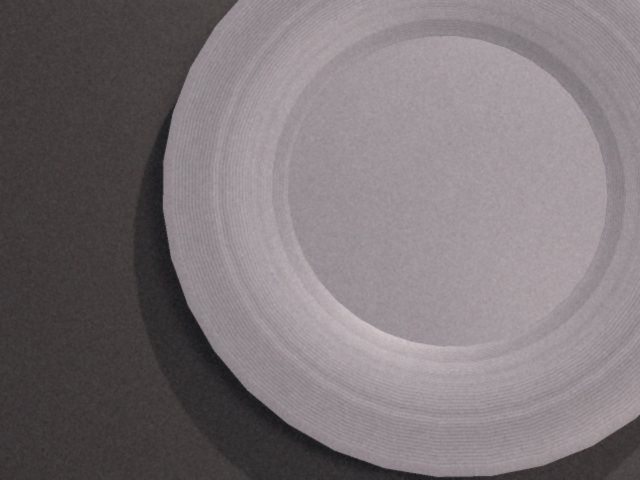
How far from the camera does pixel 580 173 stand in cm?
31.6

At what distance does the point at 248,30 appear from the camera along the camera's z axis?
0.32 m

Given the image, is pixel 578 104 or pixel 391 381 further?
pixel 578 104

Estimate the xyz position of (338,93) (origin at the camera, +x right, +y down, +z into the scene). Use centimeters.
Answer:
(0.7, -5.3, 32.2)

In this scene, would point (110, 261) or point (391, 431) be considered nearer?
point (391, 431)

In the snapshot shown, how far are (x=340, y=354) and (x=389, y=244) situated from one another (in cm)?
4.2

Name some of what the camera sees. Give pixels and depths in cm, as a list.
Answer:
- plate [418, 222]: 31.4 cm

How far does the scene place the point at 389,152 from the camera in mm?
318

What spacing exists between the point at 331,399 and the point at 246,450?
0.04m

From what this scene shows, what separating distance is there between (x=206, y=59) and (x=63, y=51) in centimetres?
5.7

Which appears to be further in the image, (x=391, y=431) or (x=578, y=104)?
(x=578, y=104)

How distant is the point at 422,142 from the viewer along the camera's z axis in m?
0.32

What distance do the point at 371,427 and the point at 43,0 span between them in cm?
19.6

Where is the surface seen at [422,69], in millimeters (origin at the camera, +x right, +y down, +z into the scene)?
(37, -61, 323)

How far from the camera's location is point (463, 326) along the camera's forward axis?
1.008 ft

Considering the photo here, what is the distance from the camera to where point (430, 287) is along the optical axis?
0.31 m

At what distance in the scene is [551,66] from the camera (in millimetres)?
322

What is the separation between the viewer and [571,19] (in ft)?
1.05
